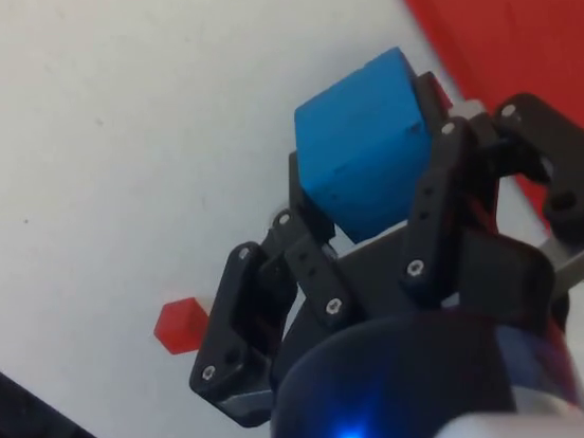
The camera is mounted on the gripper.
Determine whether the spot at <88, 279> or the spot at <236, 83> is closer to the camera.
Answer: the spot at <236, 83>
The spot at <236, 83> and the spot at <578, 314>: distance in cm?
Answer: around 29.1 cm
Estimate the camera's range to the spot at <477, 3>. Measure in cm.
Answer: around 33.1 cm
